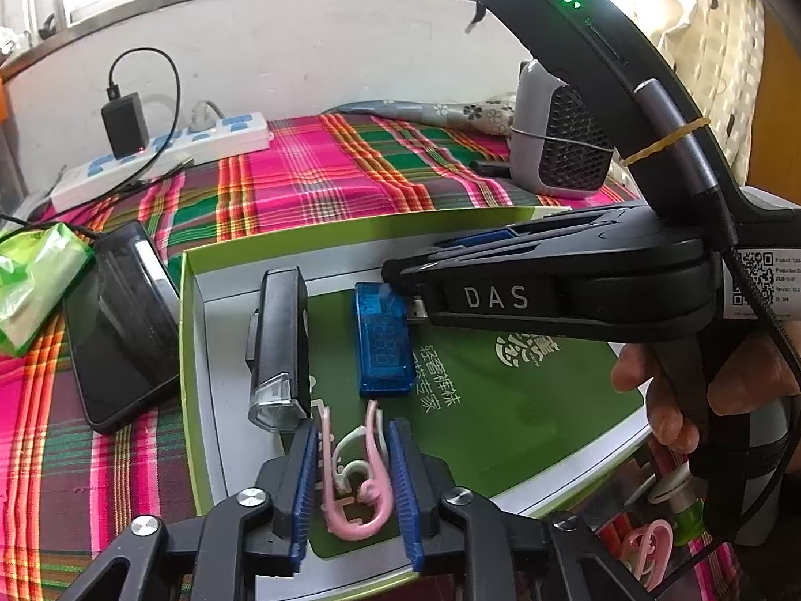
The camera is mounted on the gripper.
Please identify which of the power strip and the grey fan heater is nearest the camera. the grey fan heater
Okay, the shallow green box versus the black phone: which one's closer to the camera? the shallow green box
Work out how far the black bike light is from the camera's viewpoint. [m] 0.126 meters
How wide is the blue USB meter from the gripper's point of view (m)? 0.022 meters
